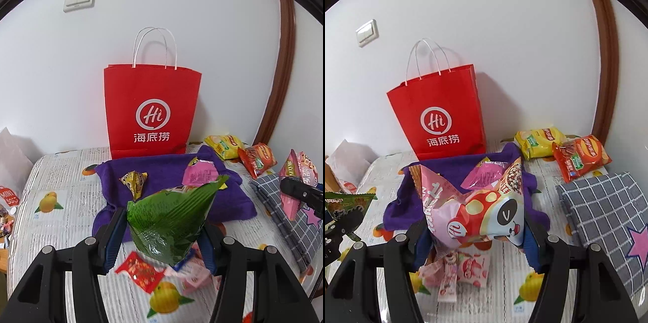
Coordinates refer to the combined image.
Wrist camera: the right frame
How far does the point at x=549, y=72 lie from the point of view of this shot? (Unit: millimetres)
approximately 403 mm
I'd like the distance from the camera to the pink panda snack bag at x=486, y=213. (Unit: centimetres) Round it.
approximately 7 cm
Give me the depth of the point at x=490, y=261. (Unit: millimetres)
approximately 248 mm
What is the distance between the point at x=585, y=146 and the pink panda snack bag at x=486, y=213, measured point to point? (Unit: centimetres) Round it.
approximately 42 cm
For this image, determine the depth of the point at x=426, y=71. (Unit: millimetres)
approximately 388 mm
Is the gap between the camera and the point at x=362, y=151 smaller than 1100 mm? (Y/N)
Y
